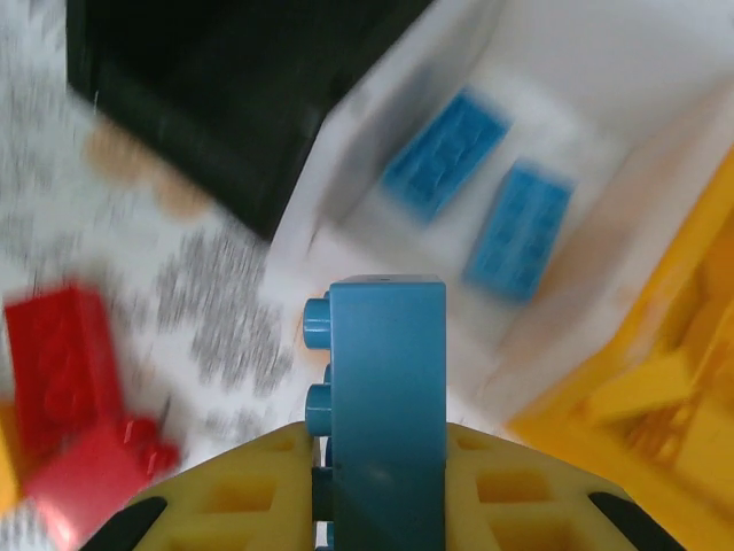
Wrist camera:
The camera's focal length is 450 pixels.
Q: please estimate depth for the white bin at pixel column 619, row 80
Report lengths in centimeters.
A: 21.2 centimeters
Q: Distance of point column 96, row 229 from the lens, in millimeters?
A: 221 millimeters
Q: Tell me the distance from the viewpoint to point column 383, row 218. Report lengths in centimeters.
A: 22.8 centimeters
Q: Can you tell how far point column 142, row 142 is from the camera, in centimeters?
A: 19.9 centimeters
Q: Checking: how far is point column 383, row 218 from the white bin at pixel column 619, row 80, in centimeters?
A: 13.1 centimeters
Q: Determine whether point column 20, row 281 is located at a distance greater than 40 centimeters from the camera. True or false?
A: False
